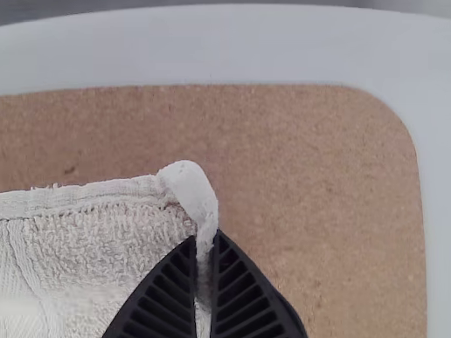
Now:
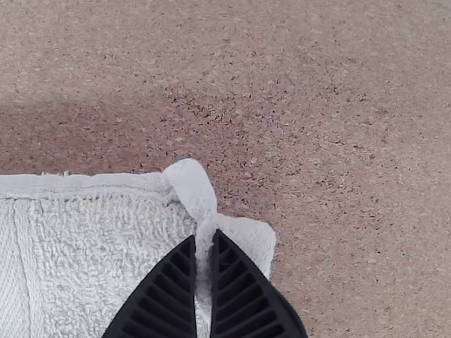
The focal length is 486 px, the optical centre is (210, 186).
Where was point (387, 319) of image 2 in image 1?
out of view
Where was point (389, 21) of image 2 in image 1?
[321, 207]
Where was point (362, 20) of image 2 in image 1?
[297, 212]
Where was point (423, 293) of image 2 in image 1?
out of view
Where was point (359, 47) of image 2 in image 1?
[296, 237]
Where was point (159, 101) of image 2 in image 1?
hidden
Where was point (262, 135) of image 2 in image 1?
hidden
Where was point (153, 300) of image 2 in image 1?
on the gripper
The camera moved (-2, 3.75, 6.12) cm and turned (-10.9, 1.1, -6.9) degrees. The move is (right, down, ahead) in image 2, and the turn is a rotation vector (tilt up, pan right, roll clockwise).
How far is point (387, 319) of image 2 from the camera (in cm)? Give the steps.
Match in image 1: out of view, so can't triangulate
Depth ≈ 15.7 cm
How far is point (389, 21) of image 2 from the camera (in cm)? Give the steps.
Match in image 1: (321, 207)
Lens distortion: too large to triangulate
Depth ≈ 16.6 cm
